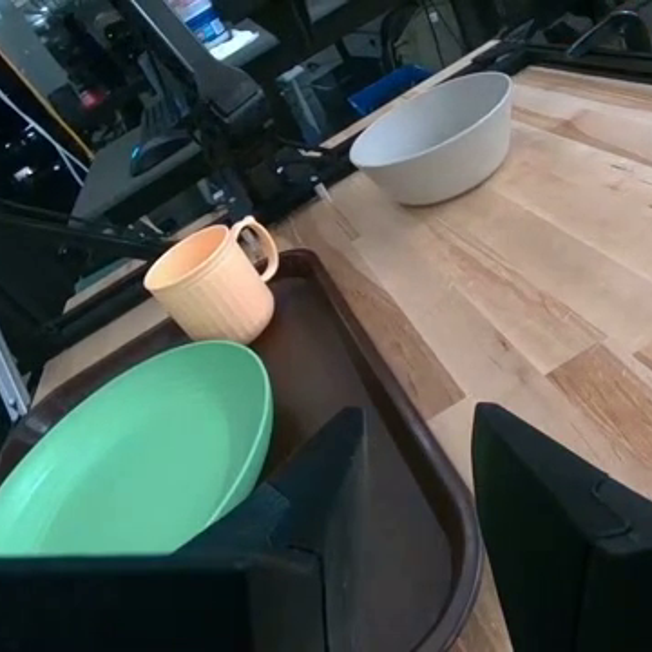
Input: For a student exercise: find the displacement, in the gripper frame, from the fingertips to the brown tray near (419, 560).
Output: 19 mm right, 155 mm down, 136 mm forward
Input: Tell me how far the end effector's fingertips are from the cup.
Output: 398 mm
